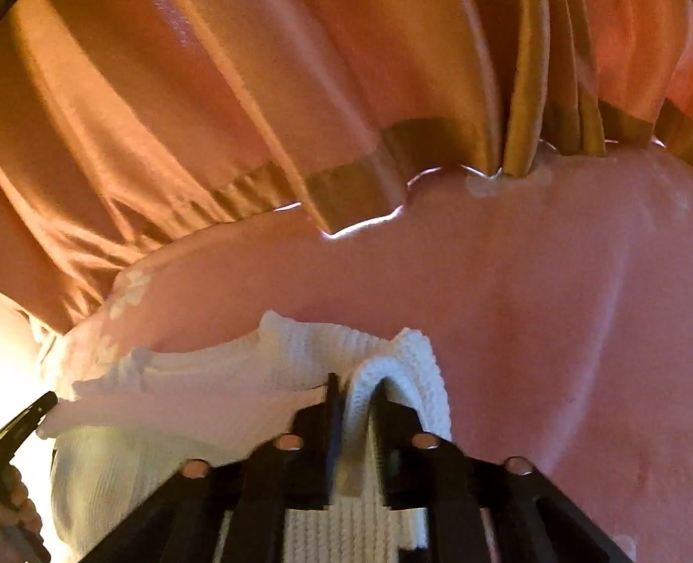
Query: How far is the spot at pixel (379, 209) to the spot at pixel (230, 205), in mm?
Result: 220
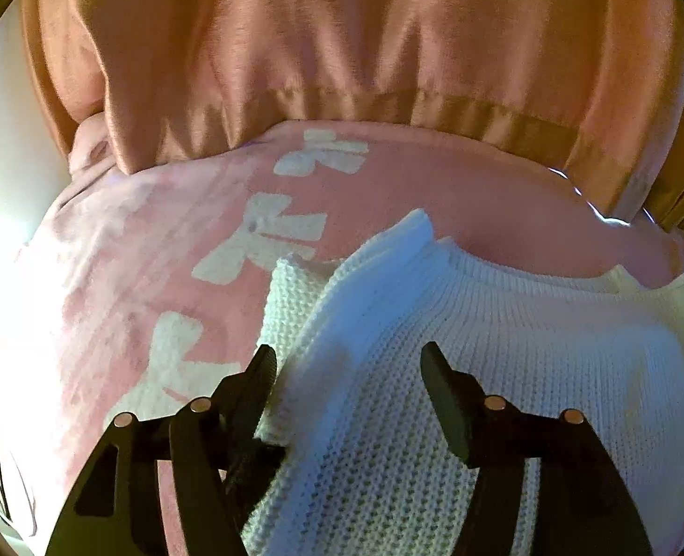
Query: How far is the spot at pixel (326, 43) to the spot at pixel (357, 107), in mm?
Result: 99
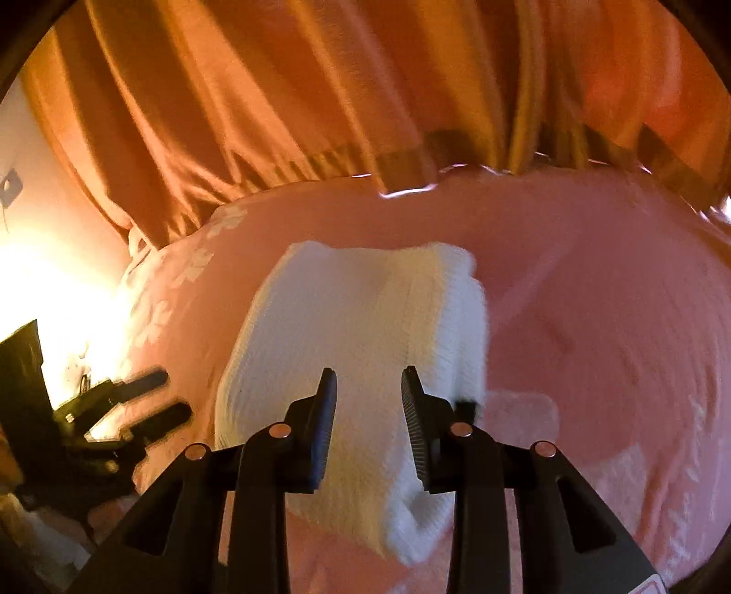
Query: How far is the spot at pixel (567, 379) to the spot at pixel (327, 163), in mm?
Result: 536
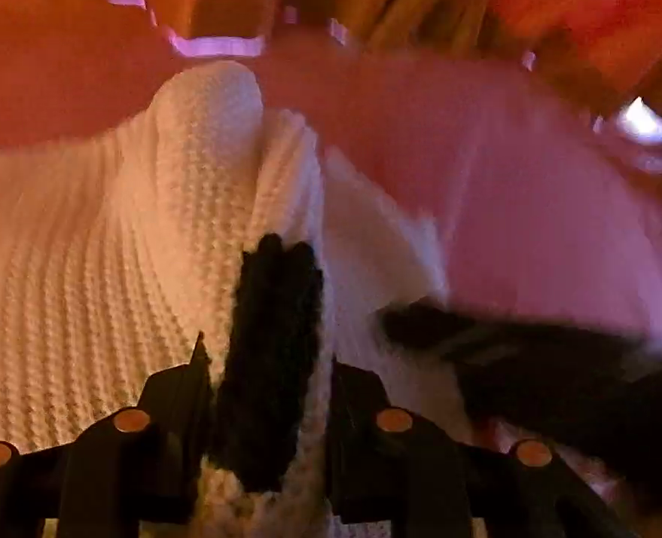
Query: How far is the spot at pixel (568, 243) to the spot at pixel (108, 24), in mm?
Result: 511
